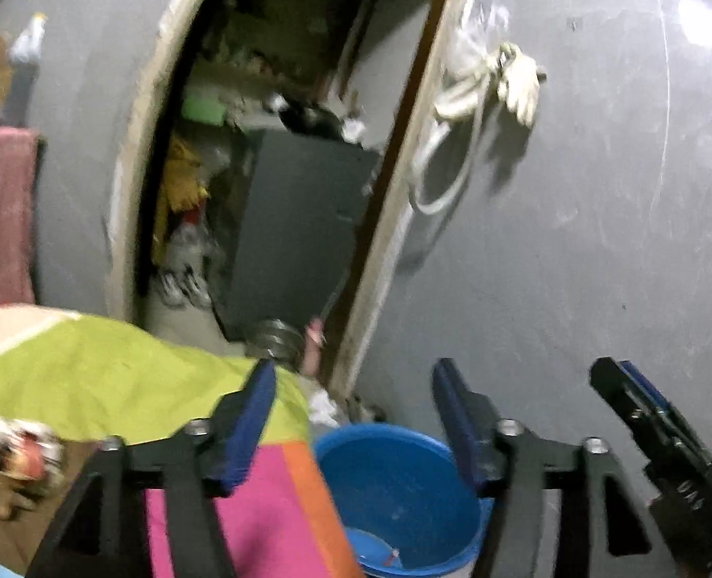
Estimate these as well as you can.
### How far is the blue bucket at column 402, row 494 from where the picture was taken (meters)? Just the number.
0.469

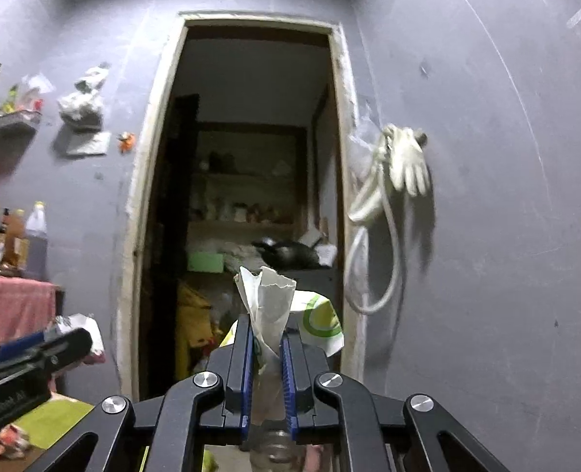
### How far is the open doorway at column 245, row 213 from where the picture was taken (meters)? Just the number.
2.213

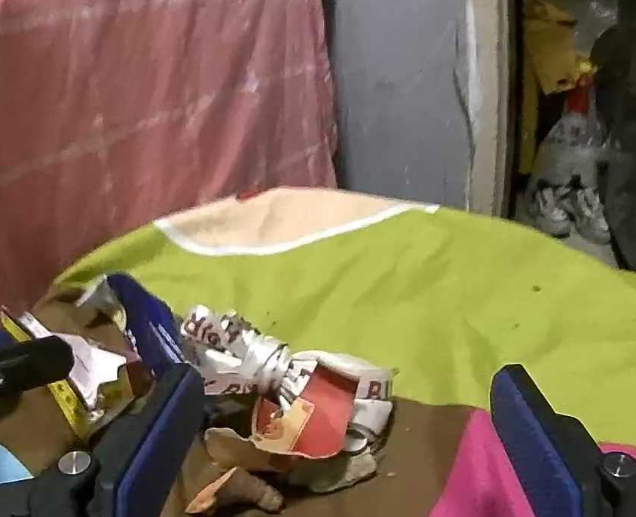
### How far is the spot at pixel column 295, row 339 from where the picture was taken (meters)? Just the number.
0.263

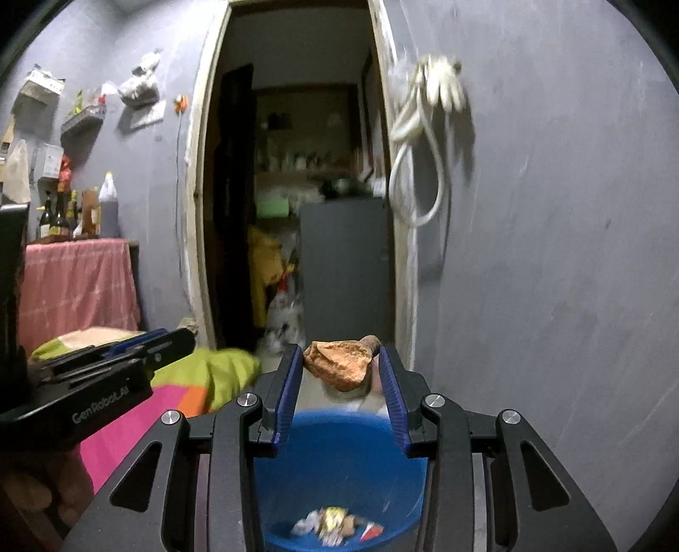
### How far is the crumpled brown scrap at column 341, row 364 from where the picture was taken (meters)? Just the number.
0.112

